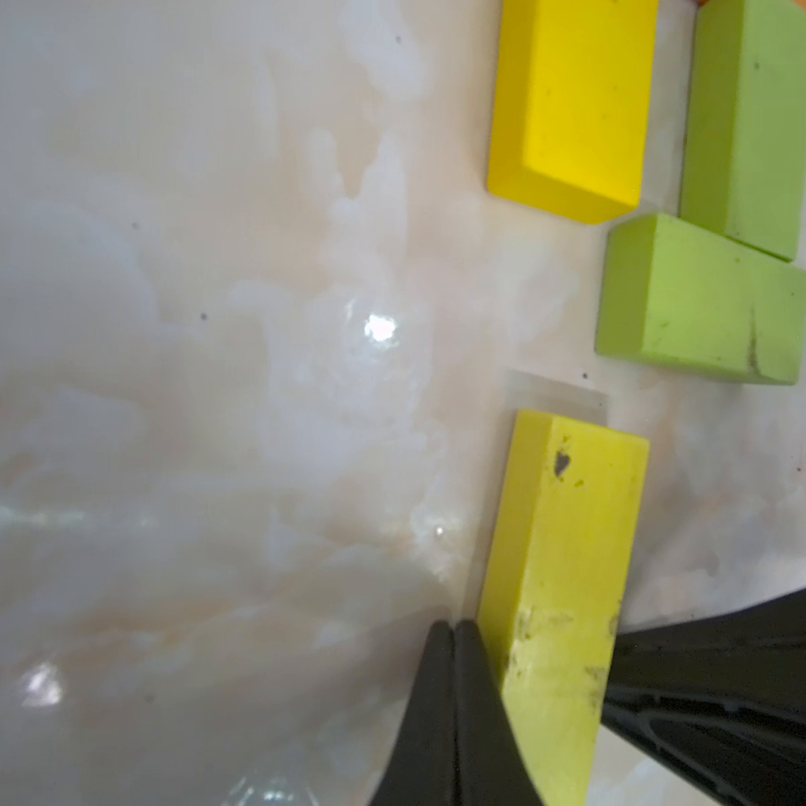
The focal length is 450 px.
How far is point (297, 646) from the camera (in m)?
0.086
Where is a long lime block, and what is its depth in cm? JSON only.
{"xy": [749, 125], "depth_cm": 11.1}
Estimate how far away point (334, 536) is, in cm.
8.8
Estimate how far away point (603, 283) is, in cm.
11.2
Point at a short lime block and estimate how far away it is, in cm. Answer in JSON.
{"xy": [704, 300], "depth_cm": 10.7}
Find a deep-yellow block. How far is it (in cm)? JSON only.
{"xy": [571, 104], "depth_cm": 8.7}
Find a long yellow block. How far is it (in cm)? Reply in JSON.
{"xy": [564, 559], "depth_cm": 9.1}
